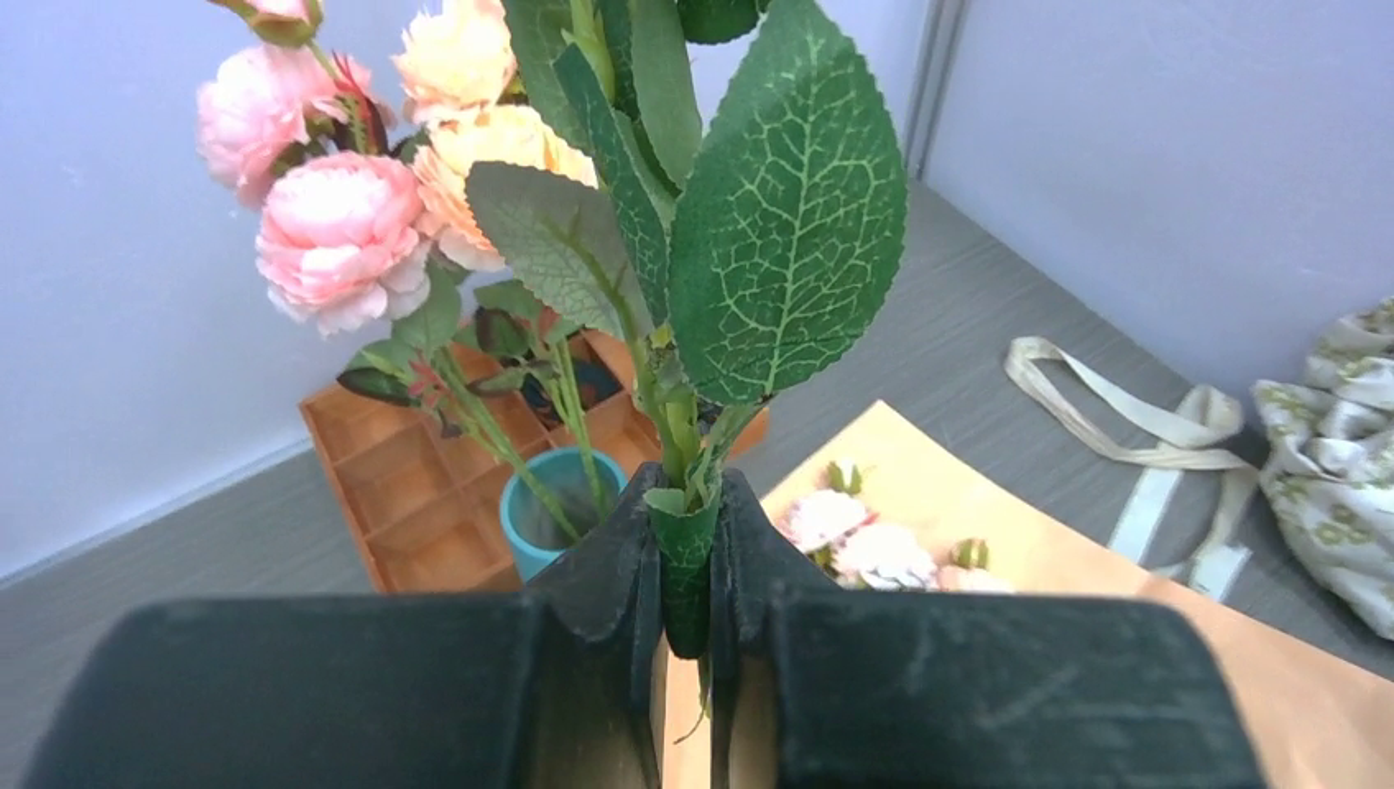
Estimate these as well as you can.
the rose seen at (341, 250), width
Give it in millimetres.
63mm.

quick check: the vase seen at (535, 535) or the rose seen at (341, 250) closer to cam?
The rose.

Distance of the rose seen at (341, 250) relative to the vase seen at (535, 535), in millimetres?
192mm.

